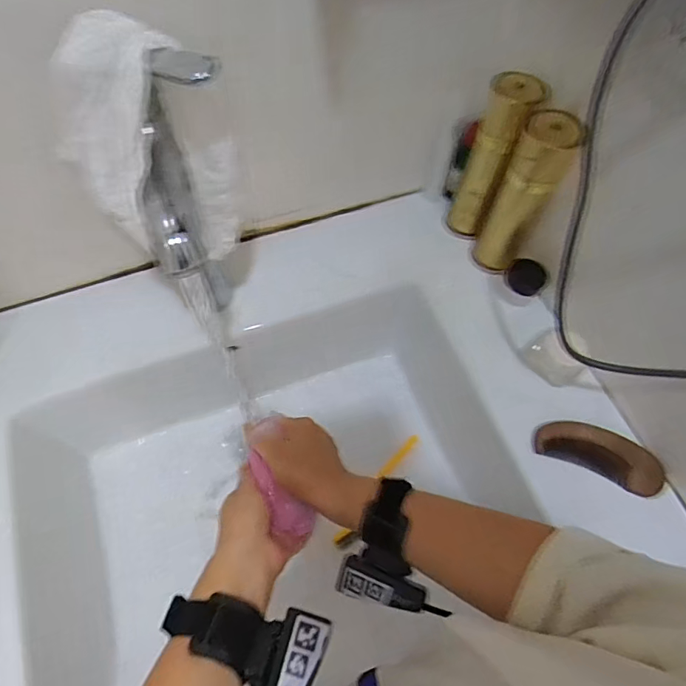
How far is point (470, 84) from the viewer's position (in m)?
0.503

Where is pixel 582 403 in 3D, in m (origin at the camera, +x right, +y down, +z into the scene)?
(0.248, 0.063, 0.490)

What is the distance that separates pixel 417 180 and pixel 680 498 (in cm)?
44.2

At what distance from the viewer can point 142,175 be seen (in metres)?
0.306

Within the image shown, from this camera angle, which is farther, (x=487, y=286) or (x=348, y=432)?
(x=348, y=432)

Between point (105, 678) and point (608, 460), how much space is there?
52.8 cm

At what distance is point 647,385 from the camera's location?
0.483 metres

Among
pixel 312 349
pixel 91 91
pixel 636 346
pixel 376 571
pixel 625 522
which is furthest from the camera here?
pixel 312 349

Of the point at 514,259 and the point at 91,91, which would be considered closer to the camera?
the point at 91,91

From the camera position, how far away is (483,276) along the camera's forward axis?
56.1 centimetres

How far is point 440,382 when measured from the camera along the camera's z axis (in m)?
0.561

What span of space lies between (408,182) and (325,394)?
0.292 metres

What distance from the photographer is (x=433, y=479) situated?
61.8cm

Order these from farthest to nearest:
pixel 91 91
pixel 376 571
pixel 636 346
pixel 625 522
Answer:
pixel 636 346 > pixel 625 522 > pixel 376 571 > pixel 91 91

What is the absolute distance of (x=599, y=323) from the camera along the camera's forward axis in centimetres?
55.4

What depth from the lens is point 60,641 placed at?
1.378ft

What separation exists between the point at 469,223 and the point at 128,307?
42.3 centimetres

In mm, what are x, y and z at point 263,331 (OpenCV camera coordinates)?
(-95, -14, 564)

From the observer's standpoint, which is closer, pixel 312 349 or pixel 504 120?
pixel 504 120

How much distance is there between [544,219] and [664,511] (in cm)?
30.7

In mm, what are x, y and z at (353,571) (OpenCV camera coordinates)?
(9, 183, 377)

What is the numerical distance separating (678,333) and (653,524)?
0.180 m

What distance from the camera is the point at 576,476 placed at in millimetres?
465
